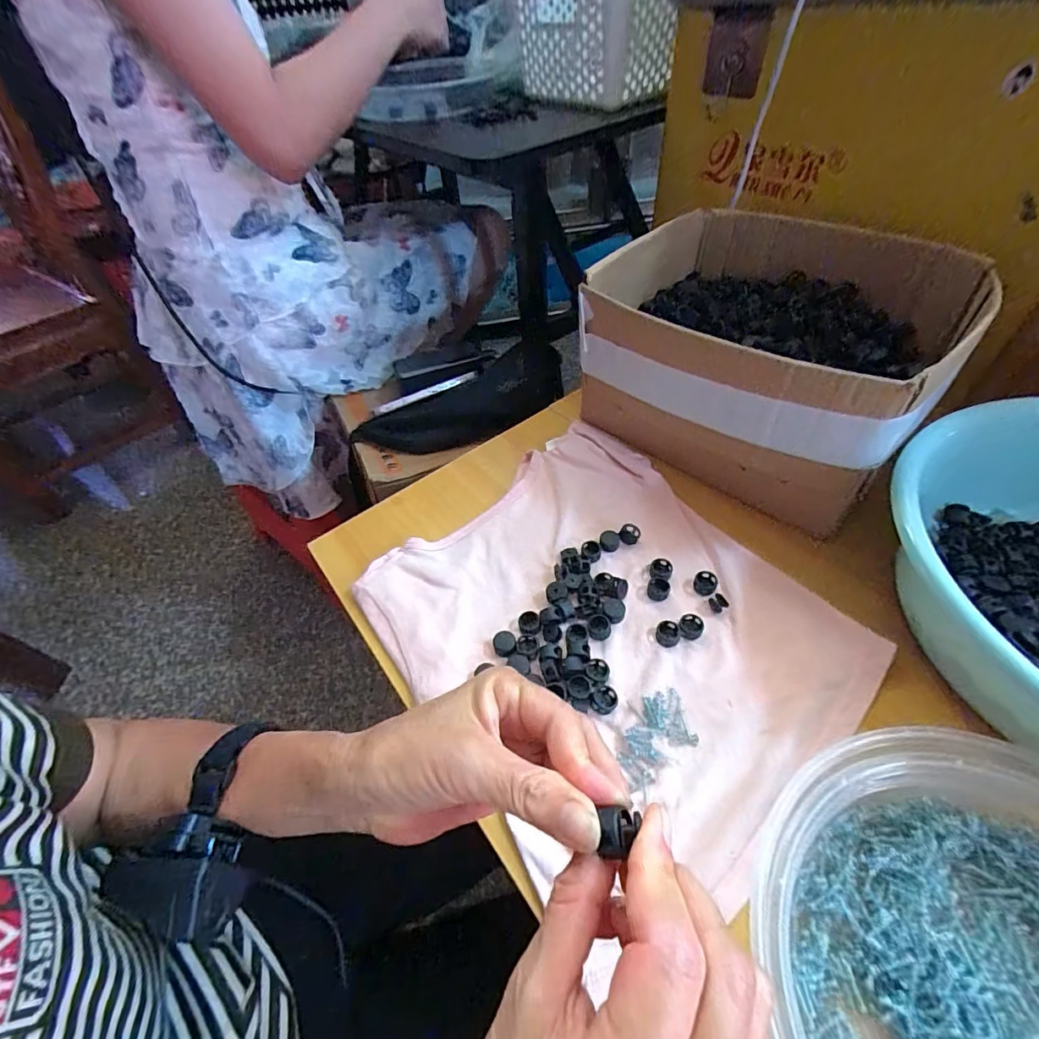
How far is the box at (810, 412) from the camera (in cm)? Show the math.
Edge pixels: (579, 302), (1003, 302)
True size ≈ 39.8 cm
Apparent size = 1003 − 579 = 424 px
Focal length ≈ 470 px
Distance = focal length × true size / apparent size = 470 × 39.8 / 424 = 44.1 cm
